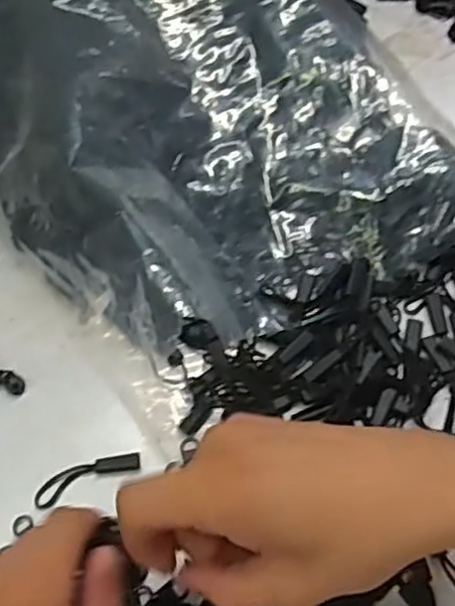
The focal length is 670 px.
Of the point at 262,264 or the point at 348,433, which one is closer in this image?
the point at 348,433

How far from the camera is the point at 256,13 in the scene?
430 mm

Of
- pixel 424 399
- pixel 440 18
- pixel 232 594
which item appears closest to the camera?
pixel 232 594

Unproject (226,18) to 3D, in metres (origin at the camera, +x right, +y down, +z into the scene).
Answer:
(-0.001, -0.183, 0.430)

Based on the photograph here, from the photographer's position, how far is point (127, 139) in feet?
1.238

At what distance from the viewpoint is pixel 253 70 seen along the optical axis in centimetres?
42.4

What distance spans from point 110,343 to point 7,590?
167 mm

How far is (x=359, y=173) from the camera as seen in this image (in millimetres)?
403

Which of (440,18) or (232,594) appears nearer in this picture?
(232,594)

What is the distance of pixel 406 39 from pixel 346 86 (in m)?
0.116

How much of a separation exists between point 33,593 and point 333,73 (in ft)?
1.084

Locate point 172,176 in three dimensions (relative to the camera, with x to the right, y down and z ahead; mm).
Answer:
(-32, -74, 390)

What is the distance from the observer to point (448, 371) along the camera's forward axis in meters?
0.379

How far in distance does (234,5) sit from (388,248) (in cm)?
18.6

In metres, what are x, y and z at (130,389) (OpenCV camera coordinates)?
(-0.054, 0.048, 0.374)

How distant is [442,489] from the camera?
0.829ft

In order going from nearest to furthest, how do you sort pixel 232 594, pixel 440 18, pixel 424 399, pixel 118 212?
pixel 232 594 < pixel 118 212 < pixel 424 399 < pixel 440 18

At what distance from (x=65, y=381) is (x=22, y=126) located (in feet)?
0.473

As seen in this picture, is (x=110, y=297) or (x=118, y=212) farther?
(x=110, y=297)

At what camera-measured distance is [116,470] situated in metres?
0.357

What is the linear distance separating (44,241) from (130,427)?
0.111m

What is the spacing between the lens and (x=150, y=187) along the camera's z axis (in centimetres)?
37.6

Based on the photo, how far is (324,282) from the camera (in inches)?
15.42
